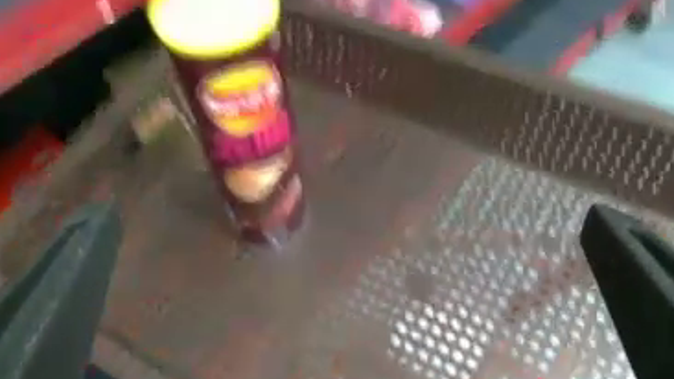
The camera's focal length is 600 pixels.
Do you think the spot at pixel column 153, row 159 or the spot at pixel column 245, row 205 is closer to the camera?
spot at pixel column 245, row 205

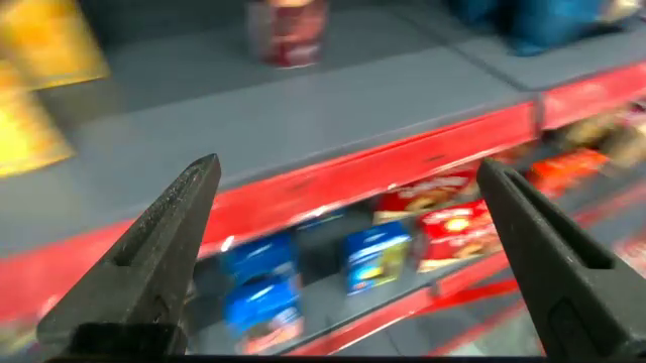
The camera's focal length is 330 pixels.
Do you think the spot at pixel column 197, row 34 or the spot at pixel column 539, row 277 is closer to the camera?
spot at pixel column 539, row 277

